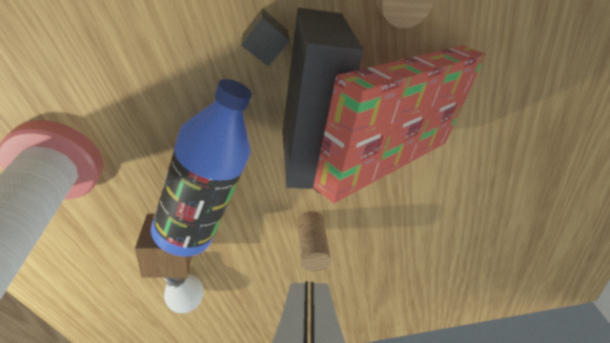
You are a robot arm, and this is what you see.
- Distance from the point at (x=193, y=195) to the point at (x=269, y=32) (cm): 16.3
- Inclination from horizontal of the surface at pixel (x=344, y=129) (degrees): 54
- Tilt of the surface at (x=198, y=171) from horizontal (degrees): 14
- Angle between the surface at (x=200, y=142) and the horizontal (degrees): 41
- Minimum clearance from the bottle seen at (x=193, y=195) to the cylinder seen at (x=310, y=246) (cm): 9.9
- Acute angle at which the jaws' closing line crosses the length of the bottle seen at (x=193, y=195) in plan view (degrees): 65
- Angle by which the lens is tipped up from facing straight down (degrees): 39
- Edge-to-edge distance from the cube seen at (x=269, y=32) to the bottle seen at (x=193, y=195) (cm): 2.7
